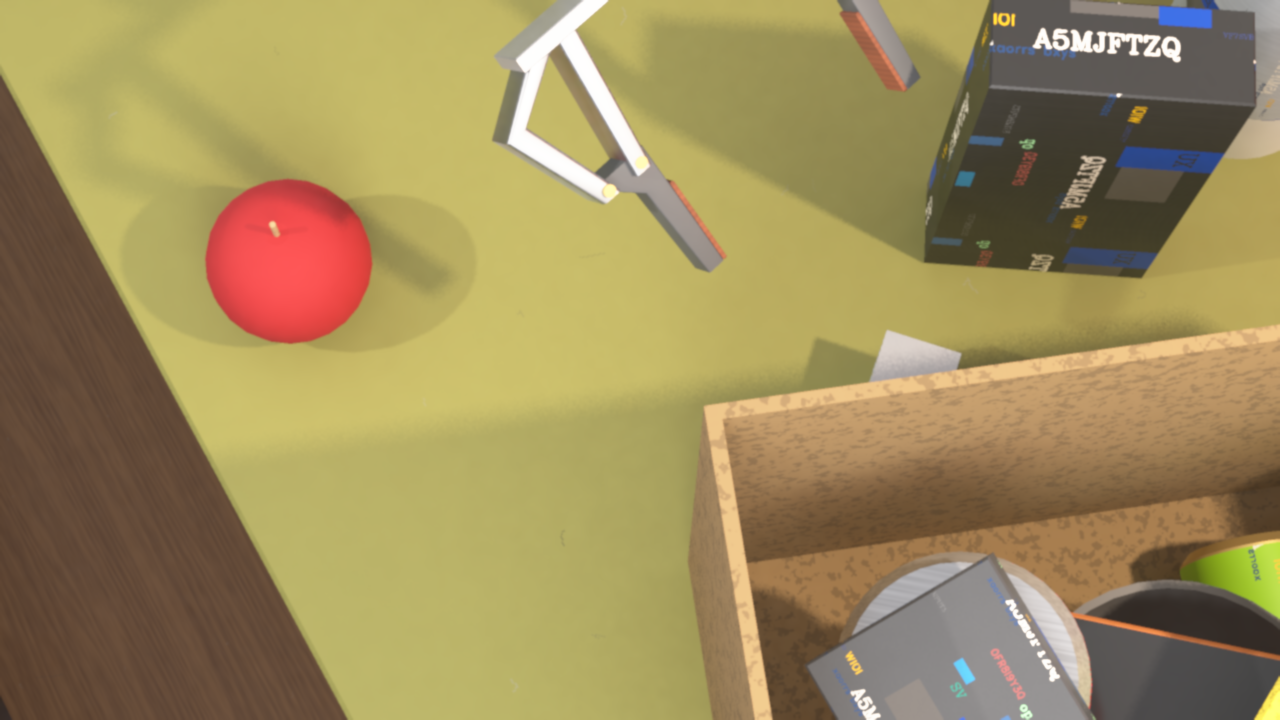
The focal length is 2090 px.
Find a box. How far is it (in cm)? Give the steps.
Position in the image: (1086, 133)
Edges: (946, 127), (1228, 147)
Apparent span = √((1228 − 946)² + (147 − 127)²) = 283 px
Real span ≈ 11.1 cm
Distance from the camera = focal length × real span / apparent span = 2090 × 11.1 / 283 = 82.0 cm
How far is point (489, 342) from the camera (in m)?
0.87
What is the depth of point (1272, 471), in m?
0.82
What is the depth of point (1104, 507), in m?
0.84
